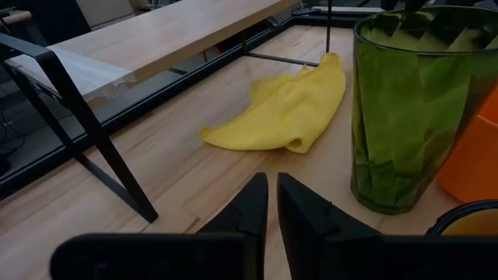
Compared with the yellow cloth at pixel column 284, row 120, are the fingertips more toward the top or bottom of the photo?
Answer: bottom
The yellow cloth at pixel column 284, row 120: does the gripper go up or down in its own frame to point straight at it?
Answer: down
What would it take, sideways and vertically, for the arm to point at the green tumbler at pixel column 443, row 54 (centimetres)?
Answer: right 8.9 centimetres, up 5.4 centimetres
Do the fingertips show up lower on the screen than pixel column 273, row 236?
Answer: no
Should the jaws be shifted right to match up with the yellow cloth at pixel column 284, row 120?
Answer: yes
